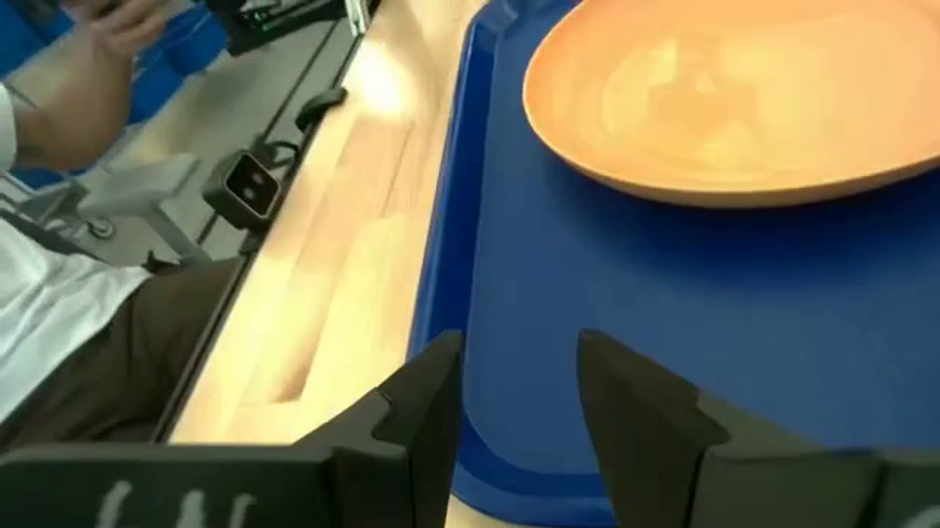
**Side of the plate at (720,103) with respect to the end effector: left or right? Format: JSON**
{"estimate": "right"}

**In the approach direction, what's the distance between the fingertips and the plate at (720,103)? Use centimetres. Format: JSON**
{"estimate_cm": 17}

